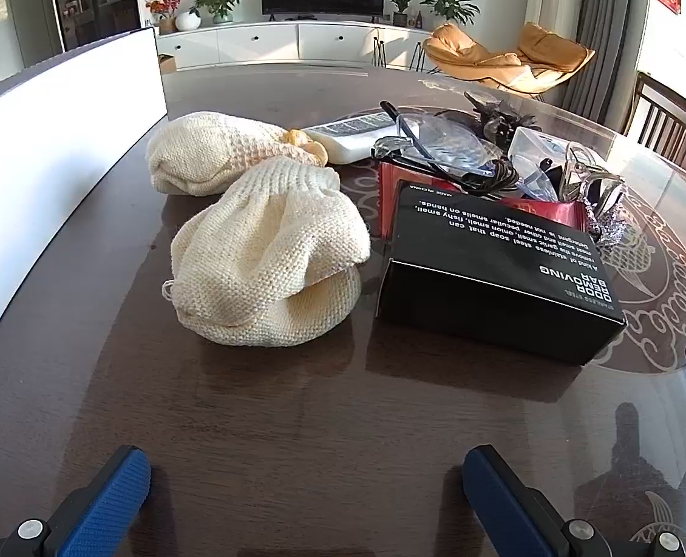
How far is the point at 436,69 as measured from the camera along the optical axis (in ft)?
7.571

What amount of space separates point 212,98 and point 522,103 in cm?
44.1

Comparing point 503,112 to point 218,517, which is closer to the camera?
point 218,517

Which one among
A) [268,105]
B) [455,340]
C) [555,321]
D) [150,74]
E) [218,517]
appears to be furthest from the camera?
[268,105]

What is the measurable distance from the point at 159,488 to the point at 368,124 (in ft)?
0.867

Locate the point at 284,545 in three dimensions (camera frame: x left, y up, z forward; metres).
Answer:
(0.016, -0.077, 0.087)

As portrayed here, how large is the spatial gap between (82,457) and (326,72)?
0.518m

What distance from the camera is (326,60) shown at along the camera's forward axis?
244.9 centimetres

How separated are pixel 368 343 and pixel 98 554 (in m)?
0.118

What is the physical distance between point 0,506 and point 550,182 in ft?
1.073

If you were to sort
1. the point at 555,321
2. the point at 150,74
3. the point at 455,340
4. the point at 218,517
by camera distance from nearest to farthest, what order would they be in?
the point at 218,517
the point at 555,321
the point at 455,340
the point at 150,74

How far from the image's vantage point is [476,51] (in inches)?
70.18

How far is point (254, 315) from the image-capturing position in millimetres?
115

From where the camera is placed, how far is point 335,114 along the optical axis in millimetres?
330

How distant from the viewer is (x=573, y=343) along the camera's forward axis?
5.28 inches

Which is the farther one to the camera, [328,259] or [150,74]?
[150,74]

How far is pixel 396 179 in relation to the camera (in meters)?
0.181

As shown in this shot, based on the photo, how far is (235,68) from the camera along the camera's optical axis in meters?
0.493

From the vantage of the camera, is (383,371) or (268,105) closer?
(383,371)

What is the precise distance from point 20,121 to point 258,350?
183mm

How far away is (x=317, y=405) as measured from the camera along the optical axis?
0.123m

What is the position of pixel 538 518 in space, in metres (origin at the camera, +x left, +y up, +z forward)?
(-0.048, -0.052, 0.065)

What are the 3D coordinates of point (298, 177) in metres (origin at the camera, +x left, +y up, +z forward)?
(0.018, 0.044, 0.155)
